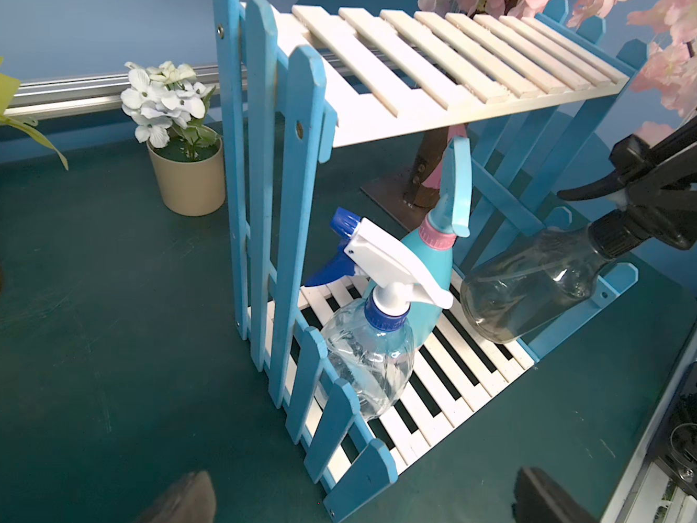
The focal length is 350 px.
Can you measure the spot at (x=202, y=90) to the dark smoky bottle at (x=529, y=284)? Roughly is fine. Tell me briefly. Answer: ~15 in
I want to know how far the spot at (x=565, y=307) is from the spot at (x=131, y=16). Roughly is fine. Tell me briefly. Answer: Around 23 in, point to point.
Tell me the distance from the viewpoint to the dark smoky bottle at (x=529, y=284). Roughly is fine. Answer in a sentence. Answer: It's roughly 12 in from the lens.
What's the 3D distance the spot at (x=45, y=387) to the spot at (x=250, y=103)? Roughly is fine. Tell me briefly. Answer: Just about 12 in.
